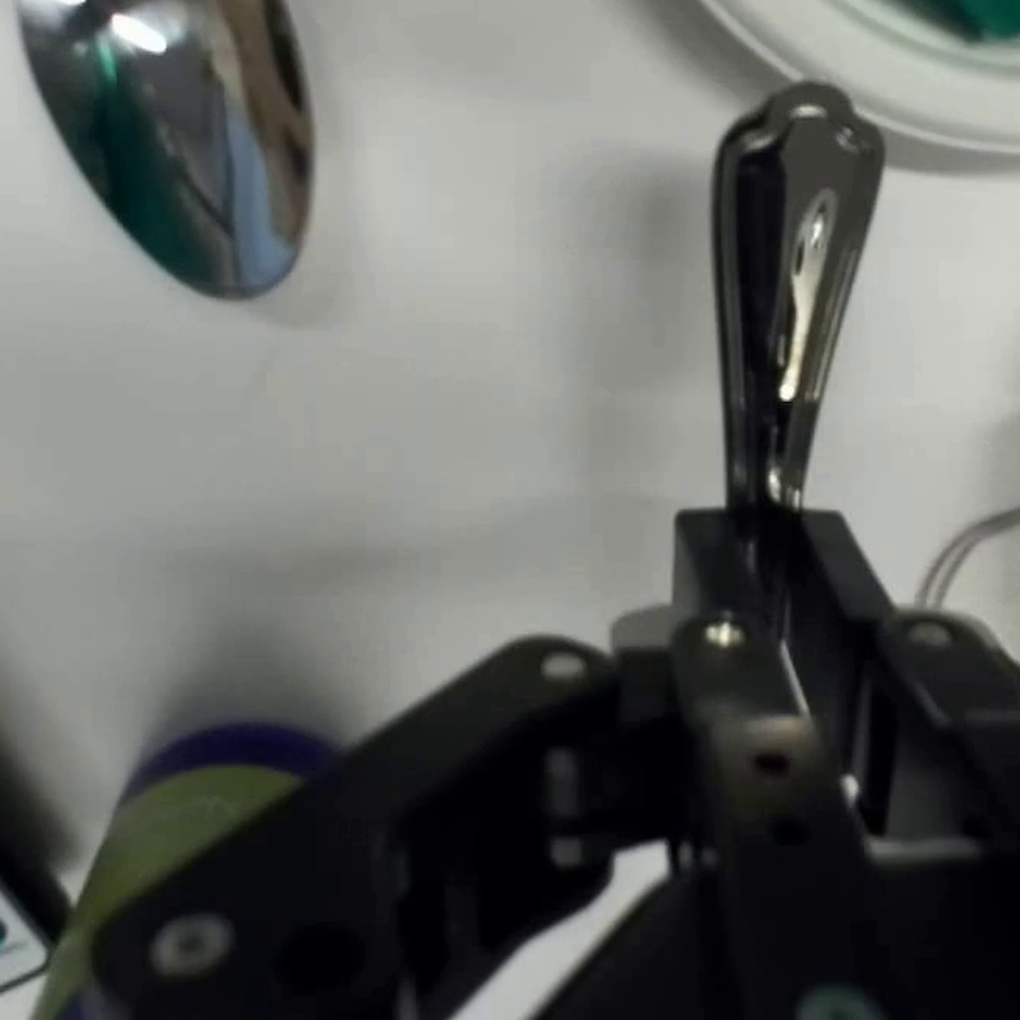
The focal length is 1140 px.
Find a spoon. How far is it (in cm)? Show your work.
Position in the image: (176, 95)
Opposite edges: (55, 123), (299, 58)
Size in the image = √((299 - 55)² + (123 - 58)²) = 253 px
Real size ≈ 3.4 cm
Distance from the camera = focal length · real size / size in the image = 1140 · 3.4 / 253 = 15.3 cm
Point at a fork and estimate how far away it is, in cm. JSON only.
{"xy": [804, 273], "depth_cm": 15.2}
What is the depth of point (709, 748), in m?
0.10
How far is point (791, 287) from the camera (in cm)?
15.3
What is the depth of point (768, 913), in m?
0.08
